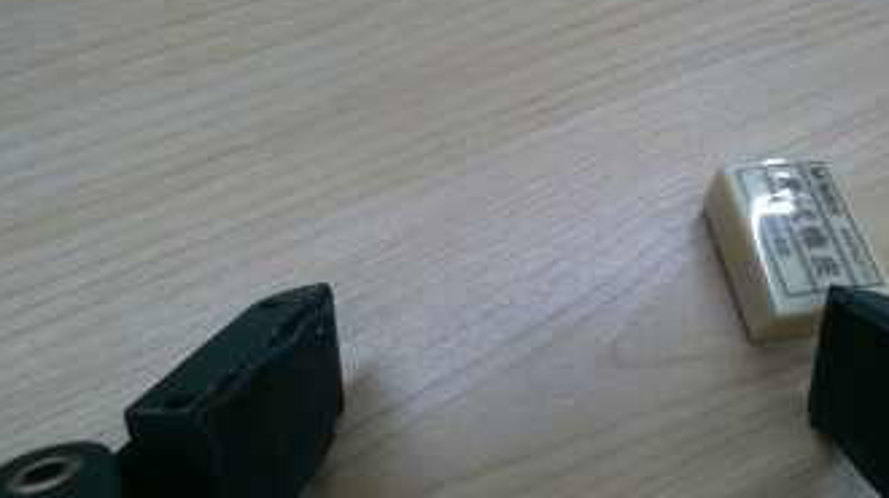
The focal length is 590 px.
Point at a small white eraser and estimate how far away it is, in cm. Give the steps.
Location: (796, 249)
Edges: (728, 265), (857, 219)
Apparent size = √((857 - 728)² + (265 - 219)²) = 137 px
True size ≈ 2.4 cm
Depth = focal length × true size / apparent size = 590 × 2.4 / 137 = 10.3 cm
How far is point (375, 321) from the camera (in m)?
0.110
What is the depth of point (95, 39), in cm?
14.4
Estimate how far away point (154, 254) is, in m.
0.116
